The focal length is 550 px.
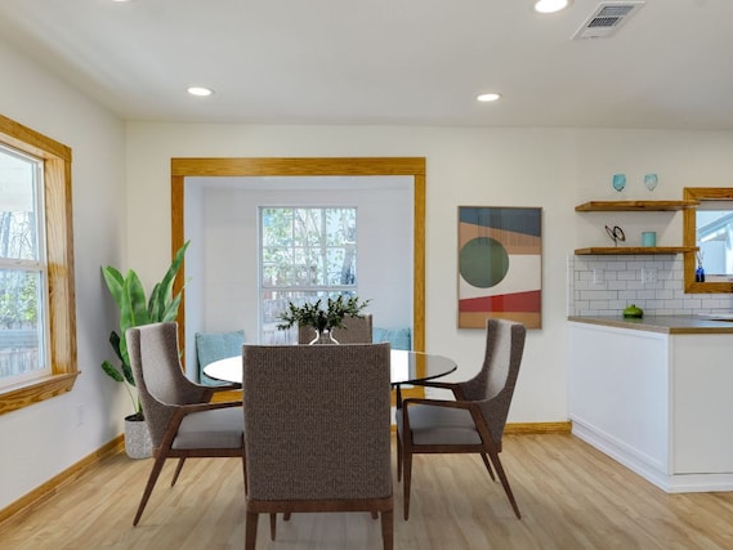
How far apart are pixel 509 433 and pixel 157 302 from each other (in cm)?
269

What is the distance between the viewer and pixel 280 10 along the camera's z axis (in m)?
2.35

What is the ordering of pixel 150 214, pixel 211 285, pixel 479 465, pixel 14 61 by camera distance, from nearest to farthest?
pixel 14 61, pixel 479 465, pixel 150 214, pixel 211 285

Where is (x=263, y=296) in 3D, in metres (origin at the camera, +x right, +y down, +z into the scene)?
(-1.06, 0.22, 5.63)

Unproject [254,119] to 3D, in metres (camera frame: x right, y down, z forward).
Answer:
(-0.80, -1.12, 3.93)

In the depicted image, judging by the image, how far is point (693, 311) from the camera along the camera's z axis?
4225 millimetres

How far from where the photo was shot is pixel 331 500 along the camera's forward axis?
6.27 ft

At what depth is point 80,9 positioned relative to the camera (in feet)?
7.68

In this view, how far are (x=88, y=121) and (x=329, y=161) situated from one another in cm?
161

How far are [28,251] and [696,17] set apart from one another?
11.6ft

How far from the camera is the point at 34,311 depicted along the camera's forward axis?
10.1ft

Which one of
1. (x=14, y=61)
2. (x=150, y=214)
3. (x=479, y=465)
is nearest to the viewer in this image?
(x=14, y=61)

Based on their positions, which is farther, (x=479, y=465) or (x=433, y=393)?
(x=433, y=393)

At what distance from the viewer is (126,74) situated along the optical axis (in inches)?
121

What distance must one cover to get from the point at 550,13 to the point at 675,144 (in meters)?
2.45

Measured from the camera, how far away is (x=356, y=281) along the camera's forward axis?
564 centimetres

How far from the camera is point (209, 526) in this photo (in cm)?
254

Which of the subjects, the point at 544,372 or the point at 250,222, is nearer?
the point at 544,372

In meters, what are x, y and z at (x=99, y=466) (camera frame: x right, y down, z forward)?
(-1.66, 1.20, 3.42)

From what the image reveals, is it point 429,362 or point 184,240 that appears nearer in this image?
point 429,362

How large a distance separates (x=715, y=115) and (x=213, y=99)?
3461 mm

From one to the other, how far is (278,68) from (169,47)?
0.57 metres

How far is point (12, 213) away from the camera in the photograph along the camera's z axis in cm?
292
